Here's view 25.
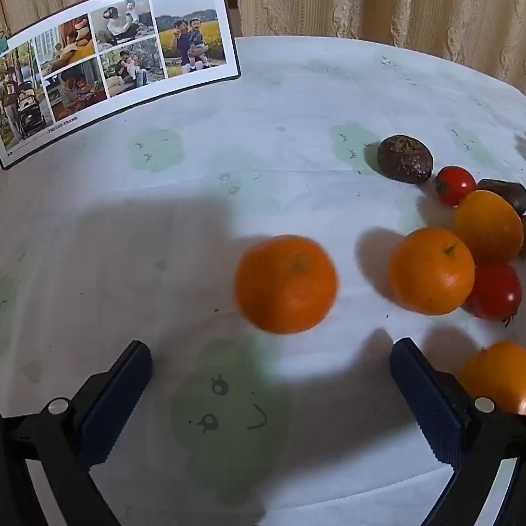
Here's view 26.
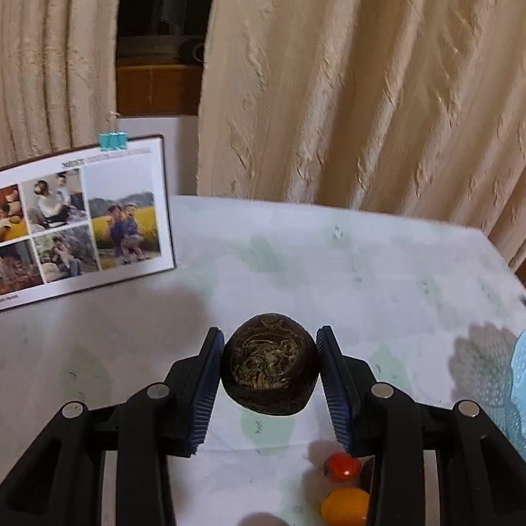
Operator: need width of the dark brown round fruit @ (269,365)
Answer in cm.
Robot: ~3.8 centimetres
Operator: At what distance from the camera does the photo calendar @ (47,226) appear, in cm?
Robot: ~22.3 centimetres
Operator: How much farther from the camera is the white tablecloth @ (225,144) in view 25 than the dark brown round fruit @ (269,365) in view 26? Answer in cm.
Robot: 9.9 centimetres
